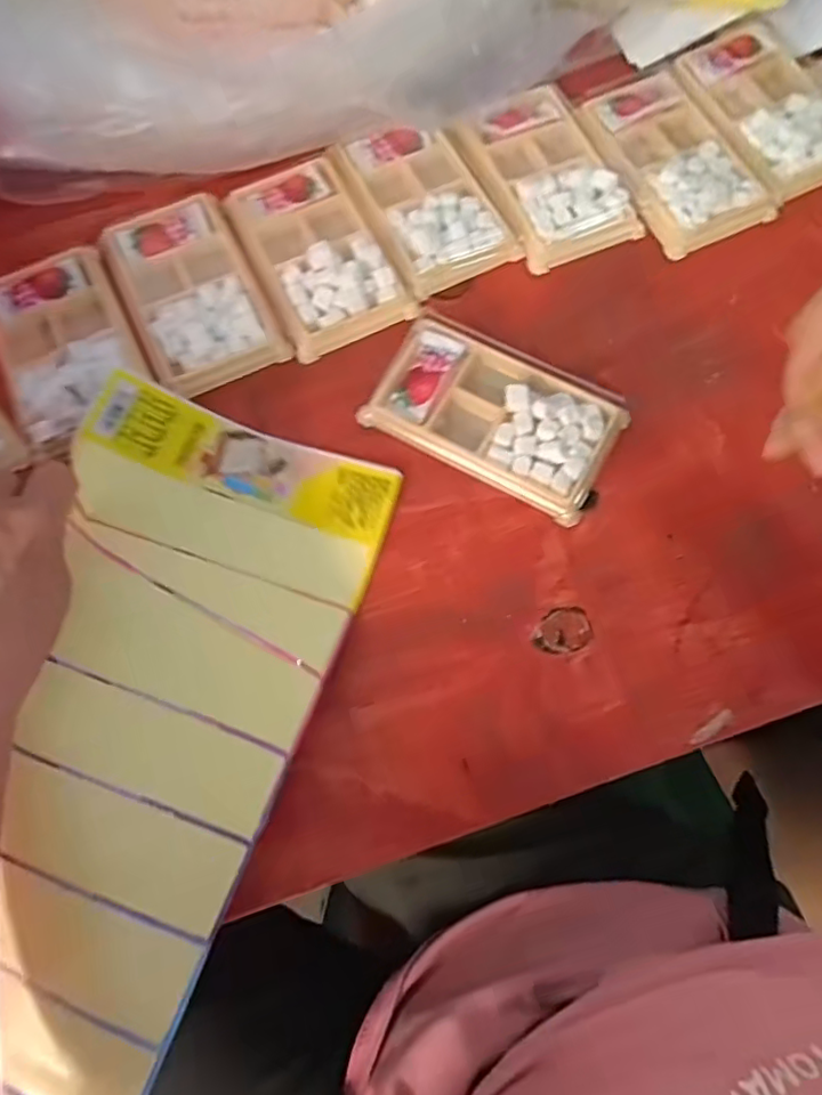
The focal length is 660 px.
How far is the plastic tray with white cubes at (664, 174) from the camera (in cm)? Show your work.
Edges: (624, 83), (726, 238)
True size ≈ 12.3 cm
Size in the image = √((726 − 624)² + (238 − 83)²) = 186 px
Distance from the camera = focal length × true size ÷ size in the image = 660 × 12.3 ÷ 186 = 43.6 cm
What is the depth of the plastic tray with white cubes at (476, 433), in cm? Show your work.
Edges: (393, 359), (603, 465)
True size ≈ 13.6 cm
Size in the image = √((603 − 393)² + (465 − 359)²) = 235 px
Distance from the camera = focal length × true size ÷ size in the image = 660 × 13.6 ÷ 235 = 38.2 cm
